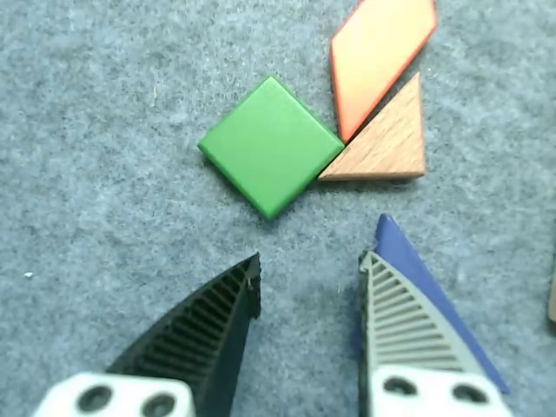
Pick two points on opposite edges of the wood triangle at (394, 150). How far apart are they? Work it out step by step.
True size ≈ 2.4 cm
Edge pixels: (367, 125), (421, 176)
Apparent size = √((421 - 367)² + (176 - 125)²) = 74 px
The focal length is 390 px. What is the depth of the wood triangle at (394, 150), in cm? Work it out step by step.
Depth = focal length · true size / apparent size = 390 · 2.4 / 74 = 12.6 cm
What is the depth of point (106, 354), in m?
0.132
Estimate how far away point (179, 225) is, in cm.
13.6
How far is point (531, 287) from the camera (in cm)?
13.0
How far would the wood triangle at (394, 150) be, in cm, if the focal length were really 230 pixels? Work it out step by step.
Depth = focal length · true size / apparent size = 230 · 2.4 / 74 = 7.5 cm
